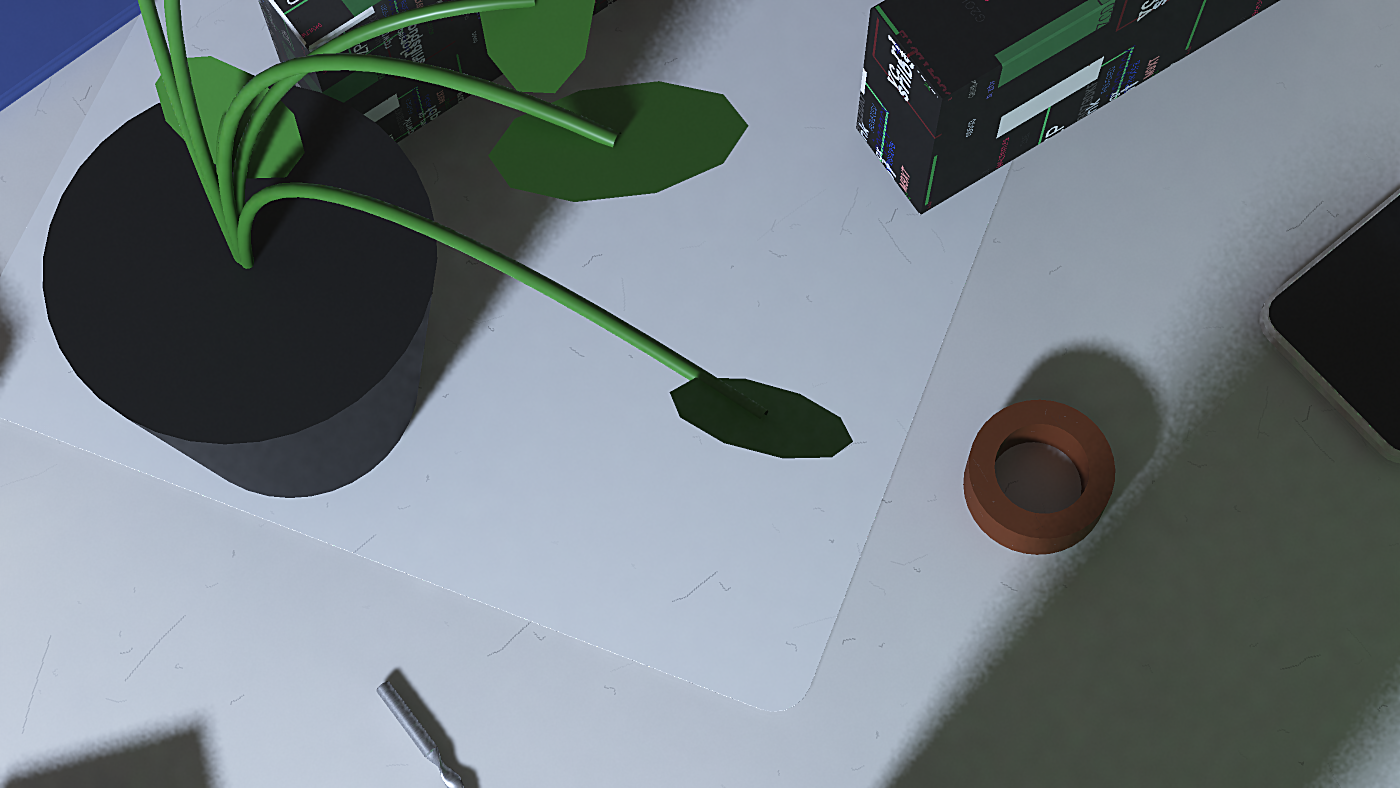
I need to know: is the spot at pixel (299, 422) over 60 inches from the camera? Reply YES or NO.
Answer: NO
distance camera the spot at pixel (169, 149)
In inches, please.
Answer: 30.0 inches
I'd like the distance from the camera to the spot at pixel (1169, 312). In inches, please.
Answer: 33.8 inches
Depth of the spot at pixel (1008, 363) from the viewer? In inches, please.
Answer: 33.6 inches
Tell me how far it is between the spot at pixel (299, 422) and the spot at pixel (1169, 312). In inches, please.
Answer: 12.5 inches
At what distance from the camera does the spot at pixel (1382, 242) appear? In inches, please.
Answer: 33.8 inches
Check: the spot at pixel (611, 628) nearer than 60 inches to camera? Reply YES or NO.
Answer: YES
